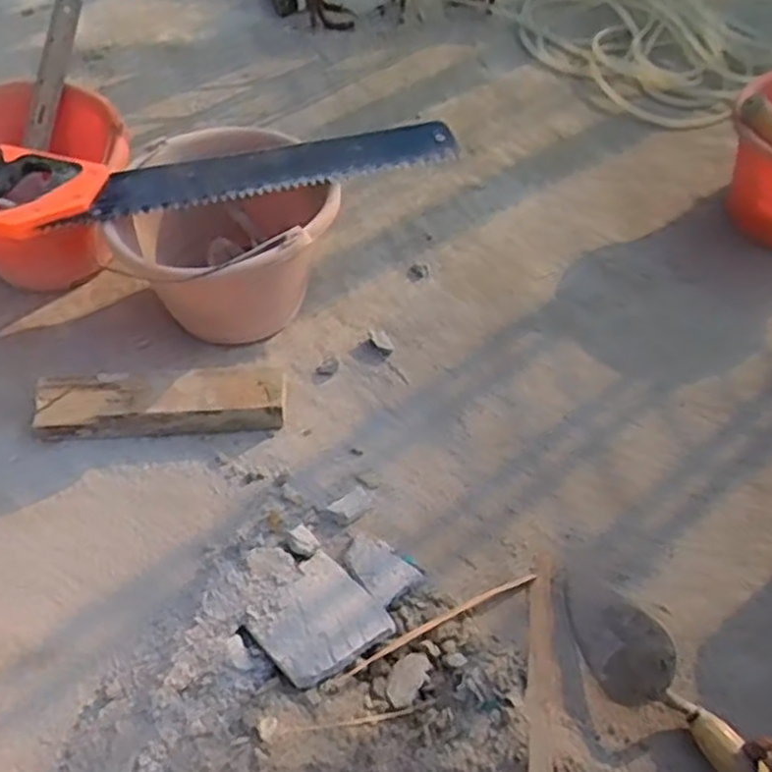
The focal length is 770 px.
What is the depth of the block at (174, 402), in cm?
84.8
